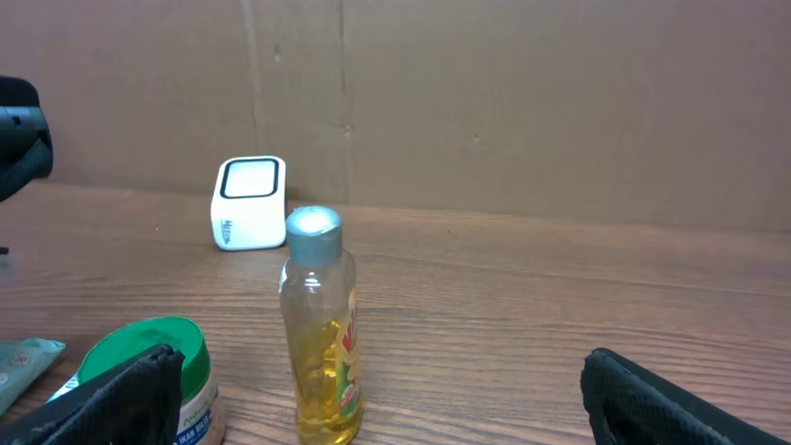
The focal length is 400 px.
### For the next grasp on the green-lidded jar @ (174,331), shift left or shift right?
left

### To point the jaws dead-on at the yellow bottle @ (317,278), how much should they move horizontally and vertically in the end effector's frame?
4.3 centimeters to the left, then 5.2 centimeters down

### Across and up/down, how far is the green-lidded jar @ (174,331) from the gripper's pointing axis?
13.9 centimeters to the left, then 9.8 centimeters down

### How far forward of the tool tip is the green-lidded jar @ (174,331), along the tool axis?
about 12.8 centimeters

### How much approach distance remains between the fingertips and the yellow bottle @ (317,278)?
about 11.9 centimeters

